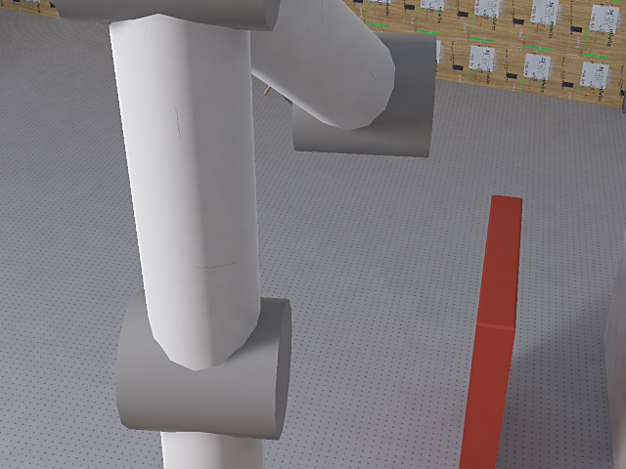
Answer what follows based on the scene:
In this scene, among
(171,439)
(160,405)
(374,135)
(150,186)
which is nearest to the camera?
(150,186)

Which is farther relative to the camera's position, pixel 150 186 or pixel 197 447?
pixel 197 447

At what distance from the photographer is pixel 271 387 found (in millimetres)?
497

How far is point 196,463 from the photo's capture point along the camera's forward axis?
0.539 m

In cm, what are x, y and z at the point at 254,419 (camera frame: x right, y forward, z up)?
(-3.1, 50.6, -10.0)

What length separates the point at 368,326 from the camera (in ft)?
7.440

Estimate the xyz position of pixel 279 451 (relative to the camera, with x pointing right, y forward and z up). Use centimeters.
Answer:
(-6.8, 189.2, -43.8)

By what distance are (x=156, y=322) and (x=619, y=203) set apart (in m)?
2.547

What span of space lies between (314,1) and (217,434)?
24.3cm

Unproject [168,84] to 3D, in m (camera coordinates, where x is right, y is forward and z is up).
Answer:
(-0.061, 0.400, 0.064)

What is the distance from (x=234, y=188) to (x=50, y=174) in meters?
2.637

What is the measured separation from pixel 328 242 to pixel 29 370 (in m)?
0.889

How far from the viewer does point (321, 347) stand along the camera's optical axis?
7.200ft

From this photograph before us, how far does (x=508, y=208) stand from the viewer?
1769 millimetres

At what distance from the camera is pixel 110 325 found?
2258 millimetres

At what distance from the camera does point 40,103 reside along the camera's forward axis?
3.457 m

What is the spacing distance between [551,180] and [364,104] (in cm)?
251.7

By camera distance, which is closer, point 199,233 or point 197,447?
point 199,233

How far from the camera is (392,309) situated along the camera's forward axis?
2333 millimetres

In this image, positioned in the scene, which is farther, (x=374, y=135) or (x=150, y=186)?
(x=374, y=135)

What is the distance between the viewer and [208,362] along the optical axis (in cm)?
49.8

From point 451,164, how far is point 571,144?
464 millimetres

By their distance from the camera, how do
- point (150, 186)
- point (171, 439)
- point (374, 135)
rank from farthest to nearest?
1. point (374, 135)
2. point (171, 439)
3. point (150, 186)
